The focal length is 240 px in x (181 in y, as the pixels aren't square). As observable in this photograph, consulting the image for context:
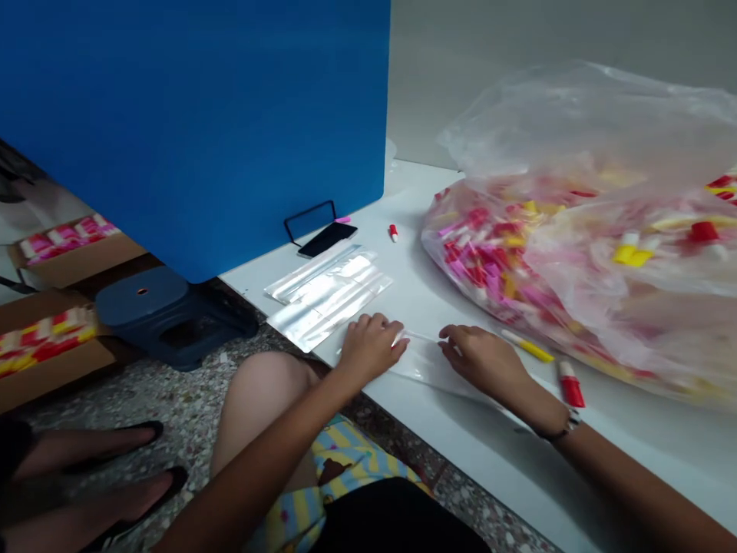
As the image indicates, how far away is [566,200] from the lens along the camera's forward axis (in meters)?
0.393

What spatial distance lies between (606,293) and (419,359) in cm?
24.9

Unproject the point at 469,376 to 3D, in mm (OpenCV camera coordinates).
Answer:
(113, 149, 283)

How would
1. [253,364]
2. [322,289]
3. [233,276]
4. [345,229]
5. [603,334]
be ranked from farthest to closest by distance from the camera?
[345,229] → [233,276] → [322,289] → [253,364] → [603,334]

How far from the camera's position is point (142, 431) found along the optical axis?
77.4 cm

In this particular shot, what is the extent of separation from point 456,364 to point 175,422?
1134mm

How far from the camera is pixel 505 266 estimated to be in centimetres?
37.2

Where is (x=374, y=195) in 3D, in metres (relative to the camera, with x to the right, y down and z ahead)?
(0.013, -0.305, 0.685)

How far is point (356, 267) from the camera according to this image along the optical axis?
1.551 ft

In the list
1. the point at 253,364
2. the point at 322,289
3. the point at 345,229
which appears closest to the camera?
the point at 253,364

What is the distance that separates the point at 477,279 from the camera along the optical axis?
402 millimetres

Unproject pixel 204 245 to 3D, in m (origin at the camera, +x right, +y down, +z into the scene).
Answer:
(-0.351, -0.088, 0.489)

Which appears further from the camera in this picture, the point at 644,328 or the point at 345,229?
the point at 345,229

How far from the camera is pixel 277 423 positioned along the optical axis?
0.878 feet

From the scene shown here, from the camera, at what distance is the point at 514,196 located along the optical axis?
1.484 ft

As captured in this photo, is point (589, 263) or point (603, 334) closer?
point (603, 334)

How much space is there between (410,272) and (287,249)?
0.292 meters

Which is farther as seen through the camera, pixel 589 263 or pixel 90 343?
pixel 90 343

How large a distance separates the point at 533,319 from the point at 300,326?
35.1cm

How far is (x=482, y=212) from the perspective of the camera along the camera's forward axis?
428 mm

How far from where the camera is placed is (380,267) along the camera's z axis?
520 mm

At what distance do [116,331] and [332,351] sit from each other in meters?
0.839

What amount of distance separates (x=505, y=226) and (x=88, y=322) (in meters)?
1.418
